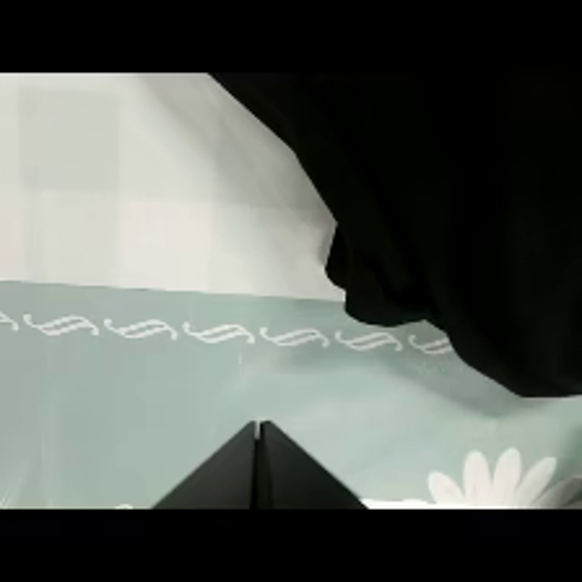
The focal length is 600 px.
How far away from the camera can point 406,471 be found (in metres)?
0.317

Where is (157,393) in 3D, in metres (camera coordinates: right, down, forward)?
(-0.047, 0.035, 0.295)

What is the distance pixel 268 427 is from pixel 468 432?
0.543 ft

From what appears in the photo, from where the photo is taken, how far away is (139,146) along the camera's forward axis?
0.261 m

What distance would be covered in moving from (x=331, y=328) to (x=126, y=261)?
0.103 m

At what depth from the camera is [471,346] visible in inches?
10.64

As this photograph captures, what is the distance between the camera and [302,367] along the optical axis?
0.297 meters

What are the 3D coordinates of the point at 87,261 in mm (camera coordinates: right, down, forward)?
(-76, -29, 273)

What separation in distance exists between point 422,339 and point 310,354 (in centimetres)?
5.6

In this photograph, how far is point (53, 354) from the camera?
0.934 ft

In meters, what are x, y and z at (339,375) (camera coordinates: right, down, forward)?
(0.043, 0.026, 0.299)

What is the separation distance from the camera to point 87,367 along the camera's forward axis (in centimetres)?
28.8

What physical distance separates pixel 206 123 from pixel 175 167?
0.077 ft

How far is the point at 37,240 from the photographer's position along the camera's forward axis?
26.8cm

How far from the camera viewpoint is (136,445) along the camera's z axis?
0.994 feet

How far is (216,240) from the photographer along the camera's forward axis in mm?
275

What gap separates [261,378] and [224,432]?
0.115ft

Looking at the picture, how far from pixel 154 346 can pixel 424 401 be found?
5.50 inches
